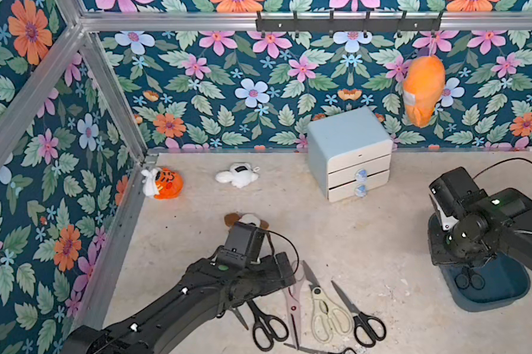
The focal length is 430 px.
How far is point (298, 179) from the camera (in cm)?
117.2
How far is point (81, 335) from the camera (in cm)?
45.5
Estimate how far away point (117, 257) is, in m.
1.055
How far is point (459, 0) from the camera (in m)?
0.933
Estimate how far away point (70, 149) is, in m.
0.962
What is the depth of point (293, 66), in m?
1.061
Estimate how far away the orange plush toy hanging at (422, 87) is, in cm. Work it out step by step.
Edge pixels: (408, 116), (437, 58)
Real size ≈ 14.8 cm
Apparent size = sqrt((437 - 408)^2 + (116 - 58)^2) = 65 px
Distance = focal length * real size / apparent size = 430 * 14.8 / 65 = 97.9 cm
